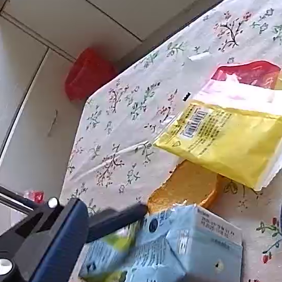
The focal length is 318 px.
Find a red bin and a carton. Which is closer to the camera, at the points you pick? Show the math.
Red bin: pixel (87, 73), depth ≈ 139.2 cm
Carton: pixel (185, 257), depth ≈ 15.9 cm
Compare the depths: 15.9 < 139.2
Closer to the camera: carton
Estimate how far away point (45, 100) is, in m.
1.41
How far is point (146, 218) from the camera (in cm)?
21.3
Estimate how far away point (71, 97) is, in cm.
147.8
